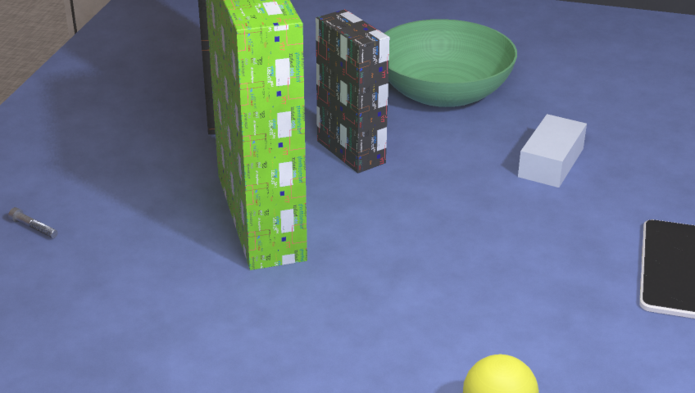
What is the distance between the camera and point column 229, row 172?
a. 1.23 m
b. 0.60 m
a. 1.23 m
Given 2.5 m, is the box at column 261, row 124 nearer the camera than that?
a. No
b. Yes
b. Yes
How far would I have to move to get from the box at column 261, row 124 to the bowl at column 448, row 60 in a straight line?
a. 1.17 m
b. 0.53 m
b. 0.53 m
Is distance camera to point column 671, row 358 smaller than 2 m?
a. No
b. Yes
b. Yes
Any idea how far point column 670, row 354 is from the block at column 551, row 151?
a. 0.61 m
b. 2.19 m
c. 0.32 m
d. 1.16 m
c. 0.32 m
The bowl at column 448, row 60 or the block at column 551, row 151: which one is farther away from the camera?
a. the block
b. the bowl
b. the bowl
